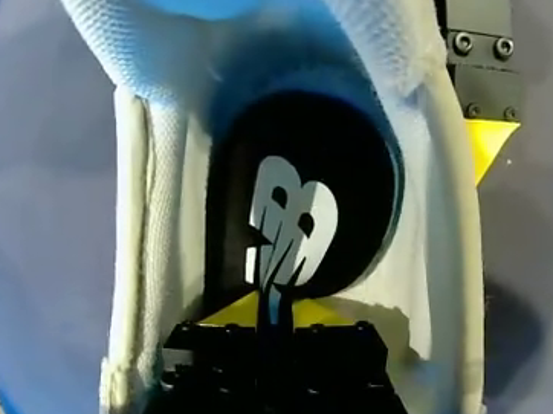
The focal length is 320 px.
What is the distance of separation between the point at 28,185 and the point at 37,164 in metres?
0.020

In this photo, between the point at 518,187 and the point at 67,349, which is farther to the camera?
the point at 67,349

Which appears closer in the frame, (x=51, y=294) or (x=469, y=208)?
(x=469, y=208)

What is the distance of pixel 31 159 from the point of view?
179mm

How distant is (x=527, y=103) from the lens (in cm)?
10.8

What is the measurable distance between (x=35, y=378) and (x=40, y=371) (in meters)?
0.020

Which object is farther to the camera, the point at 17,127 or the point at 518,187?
the point at 17,127

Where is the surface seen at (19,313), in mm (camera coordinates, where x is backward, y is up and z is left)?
(-199, -99, 219)

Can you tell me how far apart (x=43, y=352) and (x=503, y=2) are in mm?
336

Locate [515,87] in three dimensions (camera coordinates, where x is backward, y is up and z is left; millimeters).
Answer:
(-60, 28, -60)

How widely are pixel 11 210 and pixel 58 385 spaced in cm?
15.1

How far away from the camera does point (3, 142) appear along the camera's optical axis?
0.190 m

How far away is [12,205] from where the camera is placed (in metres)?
0.189

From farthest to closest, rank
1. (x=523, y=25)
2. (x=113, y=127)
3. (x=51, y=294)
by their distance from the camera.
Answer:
(x=51, y=294) > (x=113, y=127) > (x=523, y=25)

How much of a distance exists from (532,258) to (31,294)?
31.9cm

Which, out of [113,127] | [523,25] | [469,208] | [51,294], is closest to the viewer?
[469,208]

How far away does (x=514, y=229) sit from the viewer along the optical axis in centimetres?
11.4

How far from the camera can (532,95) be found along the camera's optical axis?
10.6cm

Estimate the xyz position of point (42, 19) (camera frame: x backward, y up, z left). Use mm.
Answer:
(-175, 145, 192)

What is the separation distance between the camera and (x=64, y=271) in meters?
0.176

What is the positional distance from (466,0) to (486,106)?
2.8cm

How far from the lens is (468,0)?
0.057 meters

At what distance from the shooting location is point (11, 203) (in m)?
0.190
